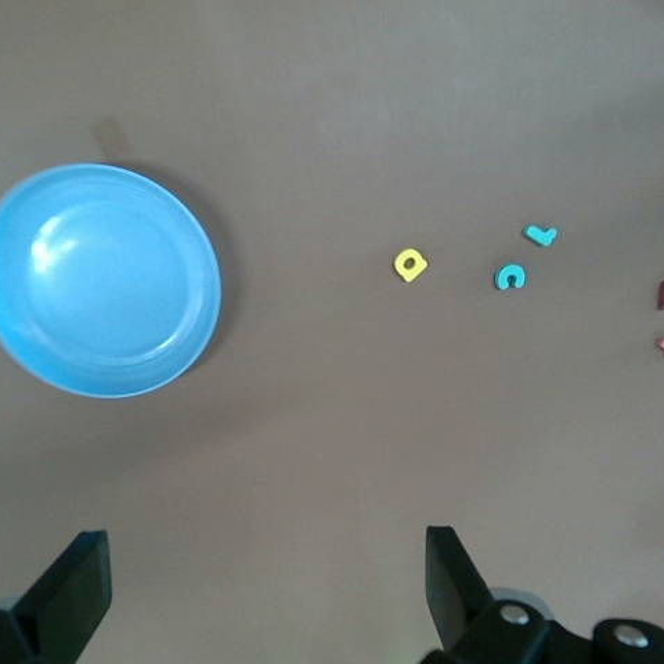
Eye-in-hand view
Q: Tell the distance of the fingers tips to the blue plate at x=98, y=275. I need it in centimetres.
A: 35.7 cm
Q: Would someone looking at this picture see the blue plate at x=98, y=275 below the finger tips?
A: no
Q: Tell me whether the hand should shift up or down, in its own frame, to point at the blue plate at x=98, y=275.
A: up
